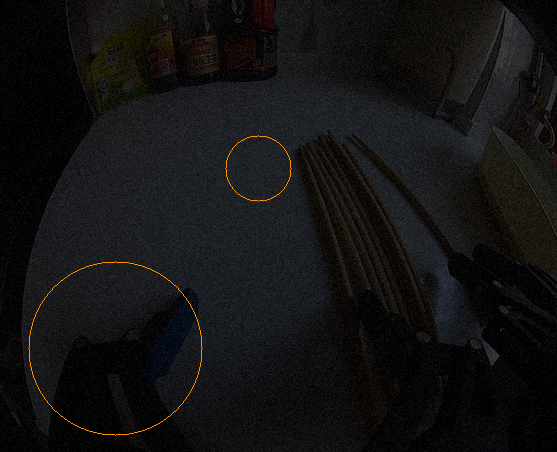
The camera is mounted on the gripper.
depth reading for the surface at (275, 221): 14.9 centimeters
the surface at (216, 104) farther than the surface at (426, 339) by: 18.7 centimeters
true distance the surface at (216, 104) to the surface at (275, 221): 21.5 centimeters
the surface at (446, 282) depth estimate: 12.6 centimeters
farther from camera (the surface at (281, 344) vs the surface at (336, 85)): The surface at (336, 85)
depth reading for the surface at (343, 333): 11.0 centimeters
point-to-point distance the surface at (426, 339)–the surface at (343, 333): 5.5 centimeters
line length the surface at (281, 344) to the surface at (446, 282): 13.5 centimeters
